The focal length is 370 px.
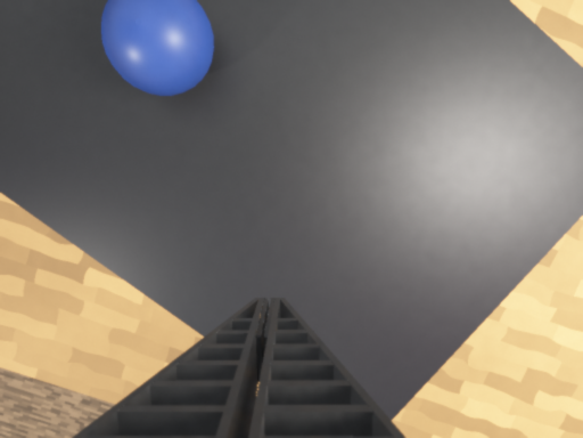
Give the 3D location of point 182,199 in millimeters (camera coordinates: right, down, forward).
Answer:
(-84, -15, 288)

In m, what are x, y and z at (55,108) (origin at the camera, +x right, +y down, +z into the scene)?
(-0.175, -0.081, 0.277)

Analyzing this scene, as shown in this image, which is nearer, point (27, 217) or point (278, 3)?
point (278, 3)

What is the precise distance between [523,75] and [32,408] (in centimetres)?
144.4

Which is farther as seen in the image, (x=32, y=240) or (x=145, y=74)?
(x=32, y=240)

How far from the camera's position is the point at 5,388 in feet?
3.657

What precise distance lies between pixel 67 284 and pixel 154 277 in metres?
0.070

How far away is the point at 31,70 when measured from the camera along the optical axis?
272 millimetres

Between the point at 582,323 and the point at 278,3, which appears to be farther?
the point at 582,323

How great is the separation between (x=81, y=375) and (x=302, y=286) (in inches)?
7.93

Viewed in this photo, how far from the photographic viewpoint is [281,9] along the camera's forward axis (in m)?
0.264

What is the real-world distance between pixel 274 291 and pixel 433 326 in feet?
0.434

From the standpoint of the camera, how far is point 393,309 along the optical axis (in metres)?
0.303

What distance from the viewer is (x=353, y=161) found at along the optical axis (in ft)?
0.926

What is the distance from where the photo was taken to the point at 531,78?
0.891 feet

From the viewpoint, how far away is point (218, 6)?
0.866 ft

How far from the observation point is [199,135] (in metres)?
0.279
